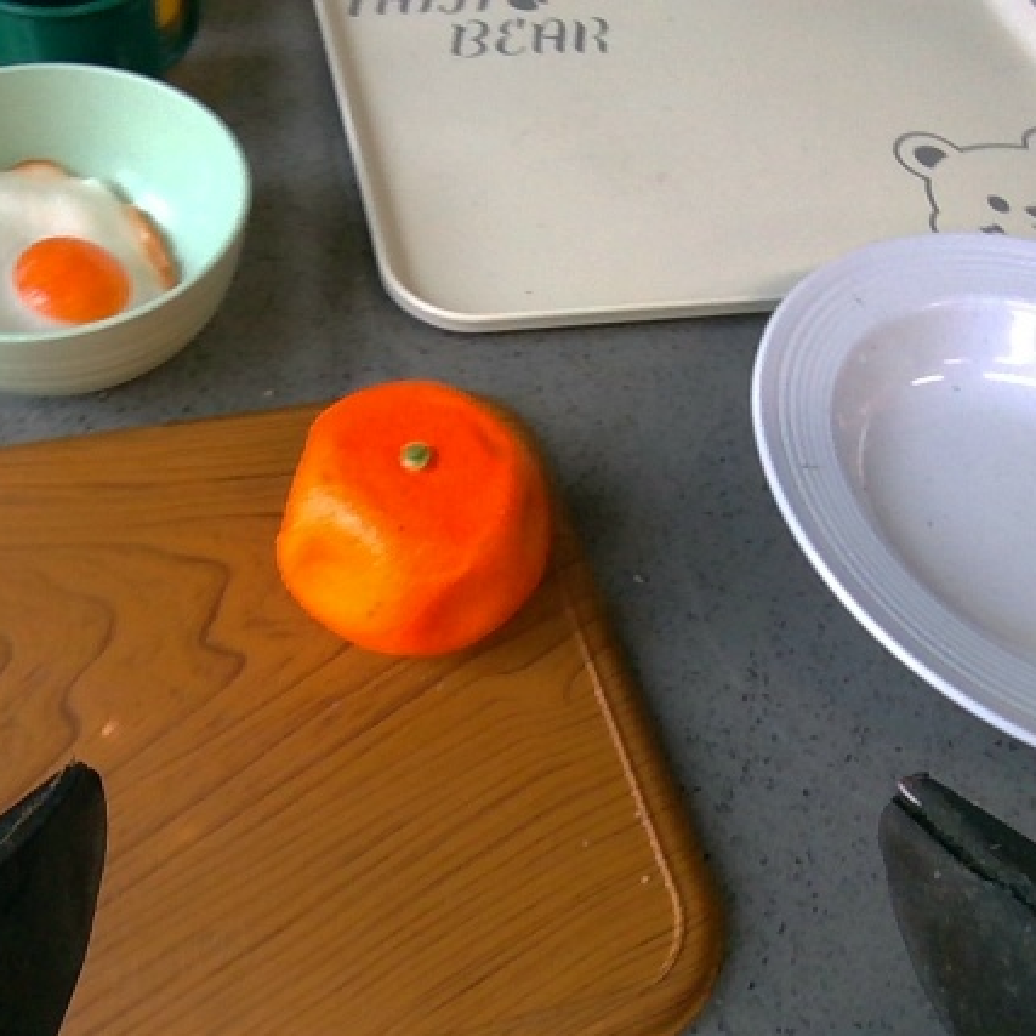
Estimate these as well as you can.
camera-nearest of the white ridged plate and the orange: The orange.
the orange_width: 69 millimeters.
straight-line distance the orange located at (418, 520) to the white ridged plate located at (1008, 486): 226 millimeters.
